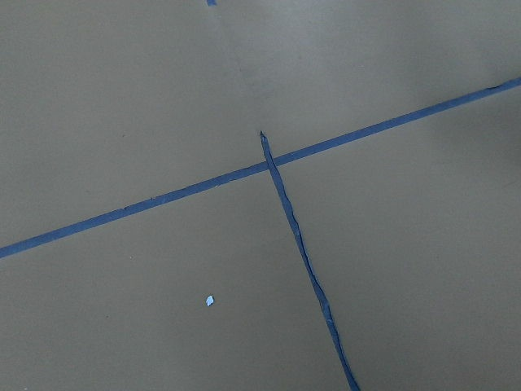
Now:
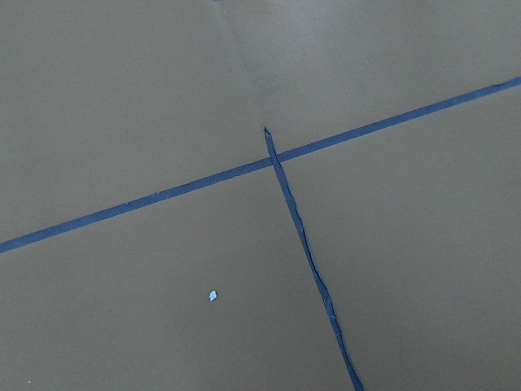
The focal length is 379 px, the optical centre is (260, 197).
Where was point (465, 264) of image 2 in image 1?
[461, 267]
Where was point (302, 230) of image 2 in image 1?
[299, 234]
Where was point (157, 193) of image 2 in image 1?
[153, 198]
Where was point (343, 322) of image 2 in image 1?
[341, 326]
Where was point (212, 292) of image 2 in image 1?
[209, 297]
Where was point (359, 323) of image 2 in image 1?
[356, 327]
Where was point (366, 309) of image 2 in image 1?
[363, 313]
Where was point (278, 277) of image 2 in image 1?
[275, 281]
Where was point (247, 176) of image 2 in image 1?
[243, 180]
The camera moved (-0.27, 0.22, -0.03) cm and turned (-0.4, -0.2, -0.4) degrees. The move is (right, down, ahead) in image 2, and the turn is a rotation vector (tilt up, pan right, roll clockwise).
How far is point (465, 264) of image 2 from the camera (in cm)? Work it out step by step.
Same point in image 1: (461, 267)
Lens distortion: small
Without the rotation = (461, 267) rotated by (0.4, 0.2, 0.4) degrees = (462, 266)
Shift in x = 462 − 465 = -3 px, too small to triangulate
Depth by eye ≈ 42.3 cm
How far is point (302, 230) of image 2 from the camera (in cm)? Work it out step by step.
Same point in image 1: (299, 234)
Lens distortion: small
Without the rotation = (299, 234) rotated by (0.4, 0.2, 0.4) degrees = (300, 232)
Shift in x = 300 − 302 = -2 px, too small to triangulate
Depth by eye ≈ 41.6 cm
